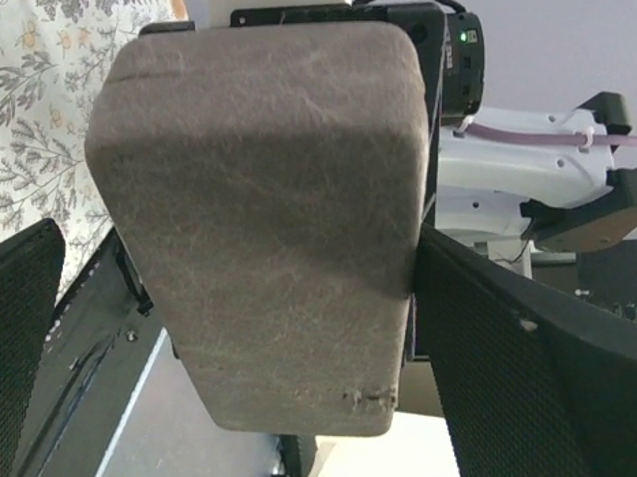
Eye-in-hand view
measured fingertip distance to the case seen at [263, 218]: 3.3 centimetres.
